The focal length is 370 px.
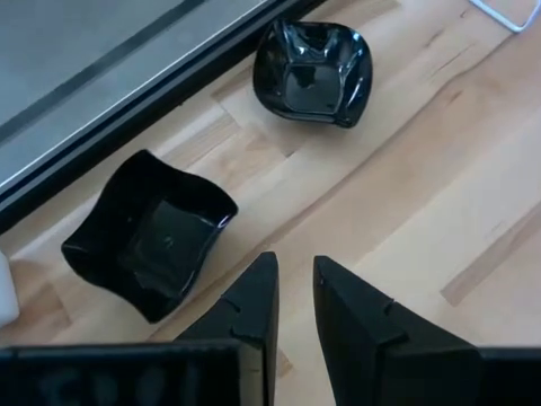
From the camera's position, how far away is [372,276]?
228 mm

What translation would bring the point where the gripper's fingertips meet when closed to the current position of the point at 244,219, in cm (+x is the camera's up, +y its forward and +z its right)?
(0.9, 14.2, -2.7)

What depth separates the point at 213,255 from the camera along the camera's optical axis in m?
0.24

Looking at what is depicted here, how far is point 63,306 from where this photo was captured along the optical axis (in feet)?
0.81

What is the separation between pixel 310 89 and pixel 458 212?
12.6cm

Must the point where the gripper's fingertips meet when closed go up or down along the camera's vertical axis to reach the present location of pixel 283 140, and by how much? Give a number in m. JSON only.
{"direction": "up", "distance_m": 0.066}

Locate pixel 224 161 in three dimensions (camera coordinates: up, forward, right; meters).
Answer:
(0.030, 0.270, -0.034)

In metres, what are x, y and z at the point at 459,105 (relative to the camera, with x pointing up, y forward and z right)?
(0.070, 0.263, 0.135)

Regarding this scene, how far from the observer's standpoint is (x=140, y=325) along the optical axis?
234 millimetres

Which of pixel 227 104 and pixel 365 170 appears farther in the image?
pixel 227 104

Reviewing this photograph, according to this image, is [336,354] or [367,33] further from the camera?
[367,33]

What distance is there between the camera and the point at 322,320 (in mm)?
92

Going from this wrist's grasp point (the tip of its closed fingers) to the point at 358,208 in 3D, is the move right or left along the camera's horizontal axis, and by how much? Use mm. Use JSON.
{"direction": "right", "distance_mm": 51}

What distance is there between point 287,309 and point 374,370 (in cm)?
16.9

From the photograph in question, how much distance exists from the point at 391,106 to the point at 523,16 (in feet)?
0.43

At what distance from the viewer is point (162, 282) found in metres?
0.24

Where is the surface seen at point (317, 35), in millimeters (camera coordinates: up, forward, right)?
(122, 267, 34)

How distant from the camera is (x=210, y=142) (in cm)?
27.7

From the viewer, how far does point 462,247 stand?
0.746 feet

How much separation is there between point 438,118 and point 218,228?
0.17 m

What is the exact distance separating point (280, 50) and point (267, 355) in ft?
0.79

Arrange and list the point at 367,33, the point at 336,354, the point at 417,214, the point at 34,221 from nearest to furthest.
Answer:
the point at 336,354 → the point at 417,214 → the point at 34,221 → the point at 367,33

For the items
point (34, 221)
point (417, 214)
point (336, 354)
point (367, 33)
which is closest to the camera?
point (336, 354)

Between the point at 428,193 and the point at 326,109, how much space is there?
8.8cm

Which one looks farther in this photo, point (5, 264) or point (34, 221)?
point (34, 221)

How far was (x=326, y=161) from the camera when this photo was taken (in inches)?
10.23

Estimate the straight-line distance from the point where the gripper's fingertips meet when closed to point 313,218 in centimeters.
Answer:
13.8
